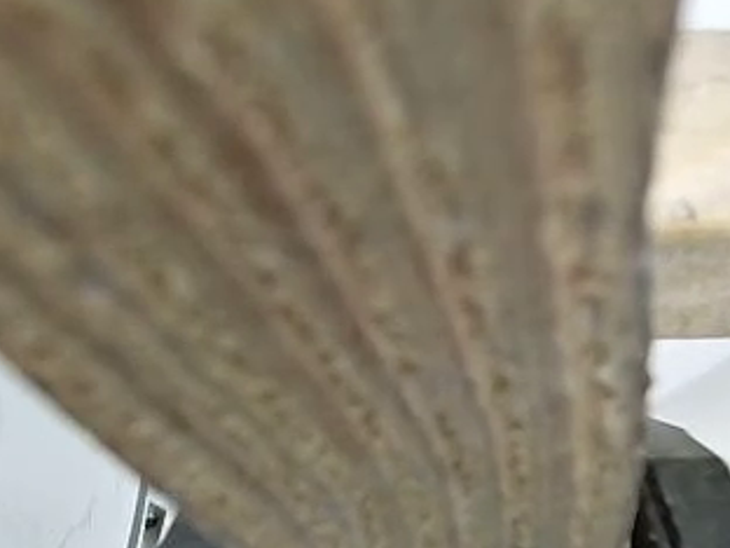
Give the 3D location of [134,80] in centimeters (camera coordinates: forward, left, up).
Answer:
(4.7, 1.3, 1.1)

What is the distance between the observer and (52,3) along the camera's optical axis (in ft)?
0.147

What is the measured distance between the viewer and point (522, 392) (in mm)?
53

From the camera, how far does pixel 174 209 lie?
5.0 cm

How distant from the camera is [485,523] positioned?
5.8cm

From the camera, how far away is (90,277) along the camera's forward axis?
5.3 centimetres

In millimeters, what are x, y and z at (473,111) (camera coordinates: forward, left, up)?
(48, -7, 10)

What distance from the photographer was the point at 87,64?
4.6 cm

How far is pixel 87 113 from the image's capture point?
0.158ft

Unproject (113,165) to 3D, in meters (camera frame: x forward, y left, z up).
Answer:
(0.049, 0.016, 0.006)

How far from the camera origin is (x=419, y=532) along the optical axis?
59 millimetres

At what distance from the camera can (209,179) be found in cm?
5.0
